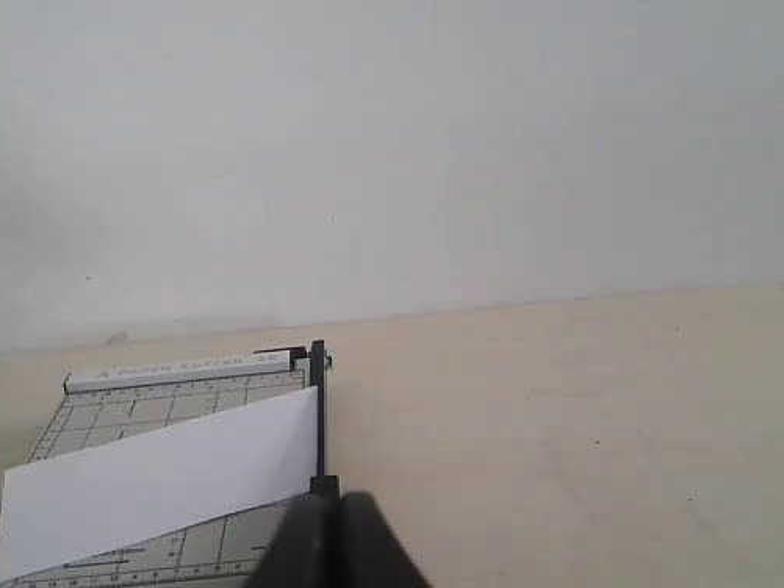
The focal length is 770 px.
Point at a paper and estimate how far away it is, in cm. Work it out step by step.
Location: (74, 507)
Endpoints: (0, 527), (314, 437)
Apparent size = √((314 − 0)² + (527 − 437)²) = 327 px
Physical size ≈ 17.8 cm
Distance = focal length × physical size ÷ apparent size = 770 × 17.8 ÷ 327 = 41.9 cm
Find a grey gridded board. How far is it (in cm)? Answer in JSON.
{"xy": [168, 585], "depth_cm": 36.3}
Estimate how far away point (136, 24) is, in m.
0.582
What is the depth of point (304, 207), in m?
0.648
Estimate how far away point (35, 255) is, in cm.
66.9
